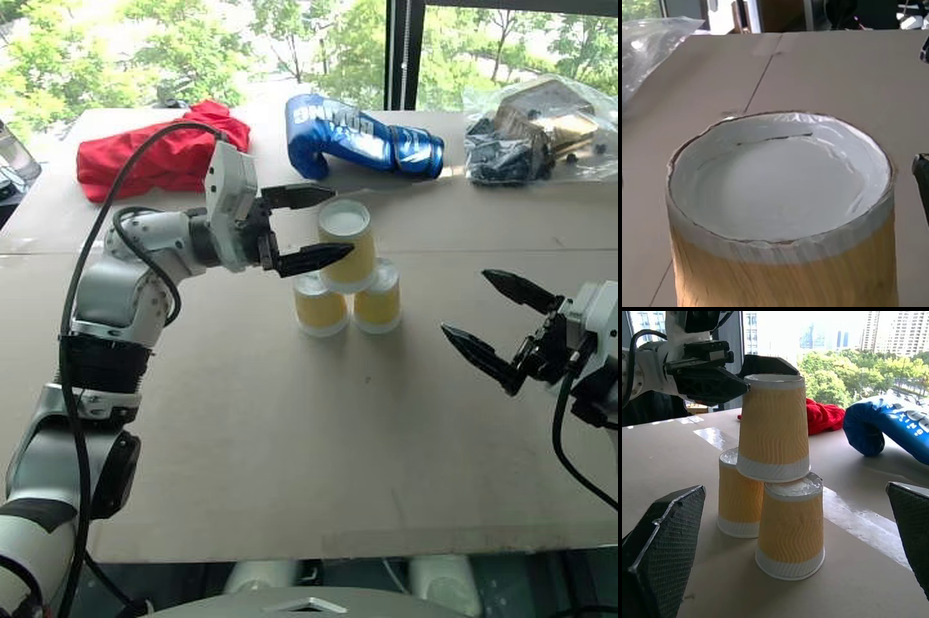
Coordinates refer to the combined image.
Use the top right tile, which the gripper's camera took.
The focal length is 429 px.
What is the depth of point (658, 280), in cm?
30.1
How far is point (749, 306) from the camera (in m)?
0.089
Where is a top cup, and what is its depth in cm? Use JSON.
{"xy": [781, 264], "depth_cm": 8.3}
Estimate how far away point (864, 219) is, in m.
0.084
